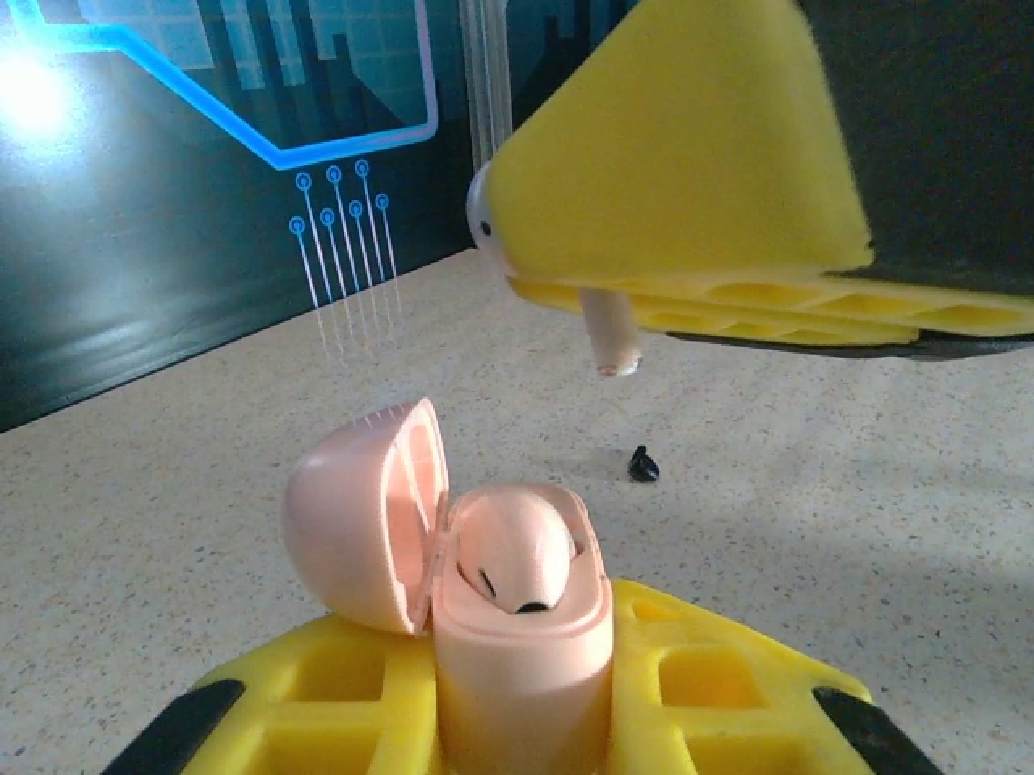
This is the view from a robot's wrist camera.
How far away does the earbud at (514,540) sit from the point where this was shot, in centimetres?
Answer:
Close to 6.9 cm.
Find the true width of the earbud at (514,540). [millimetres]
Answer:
That'd be about 13 mm.
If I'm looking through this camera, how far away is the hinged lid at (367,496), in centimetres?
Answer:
That's 6.3 cm.
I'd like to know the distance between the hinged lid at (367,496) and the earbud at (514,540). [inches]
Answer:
My estimate is 0.7 in.
